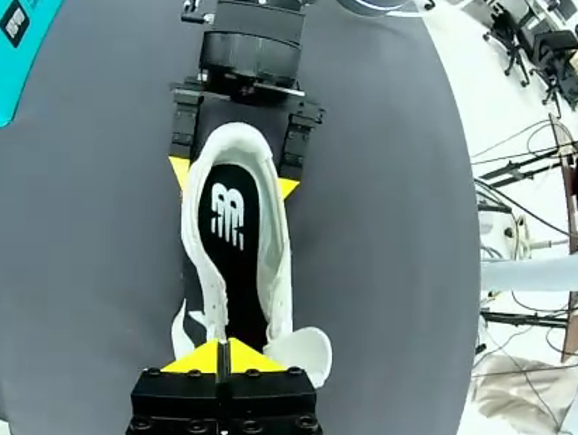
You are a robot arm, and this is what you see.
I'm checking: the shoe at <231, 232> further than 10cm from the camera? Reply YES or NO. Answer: YES
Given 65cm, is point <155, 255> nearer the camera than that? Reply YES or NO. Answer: YES
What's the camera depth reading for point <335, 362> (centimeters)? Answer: Around 31.0cm.
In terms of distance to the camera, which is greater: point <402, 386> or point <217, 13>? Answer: It's point <402, 386>.
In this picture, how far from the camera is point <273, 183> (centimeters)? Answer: 23.9cm from the camera.
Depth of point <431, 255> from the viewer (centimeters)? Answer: Around 37.0cm.
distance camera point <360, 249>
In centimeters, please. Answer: Depth: 34.0cm.
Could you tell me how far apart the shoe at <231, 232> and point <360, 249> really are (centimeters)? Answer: Somewhere around 15.7cm.
